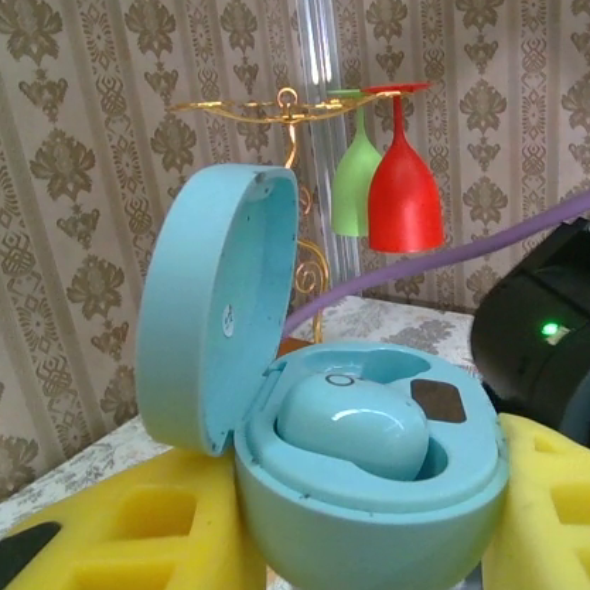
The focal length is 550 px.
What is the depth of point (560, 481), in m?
0.068
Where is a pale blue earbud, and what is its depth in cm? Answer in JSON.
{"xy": [345, 416], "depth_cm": 7.2}
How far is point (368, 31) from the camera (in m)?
0.821
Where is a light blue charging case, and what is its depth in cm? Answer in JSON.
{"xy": [338, 528], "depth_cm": 6.2}
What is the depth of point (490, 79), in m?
0.747
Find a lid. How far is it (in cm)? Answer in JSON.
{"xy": [253, 217], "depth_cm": 8.9}
